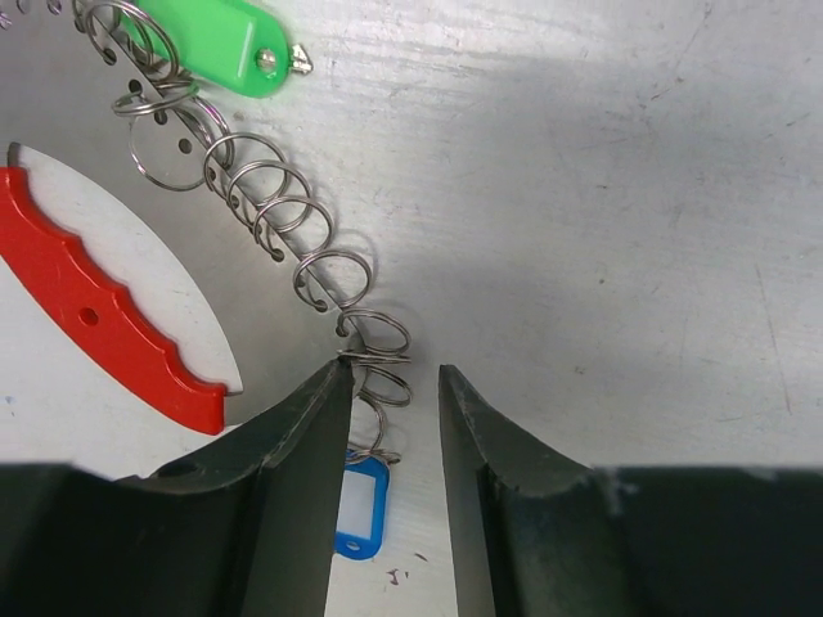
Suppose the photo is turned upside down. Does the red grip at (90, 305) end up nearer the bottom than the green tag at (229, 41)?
no

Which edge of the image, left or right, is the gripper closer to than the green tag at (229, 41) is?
right

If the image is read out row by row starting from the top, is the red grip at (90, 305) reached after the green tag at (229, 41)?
yes

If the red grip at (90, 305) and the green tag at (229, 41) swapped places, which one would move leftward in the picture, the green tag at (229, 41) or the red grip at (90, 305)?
the green tag

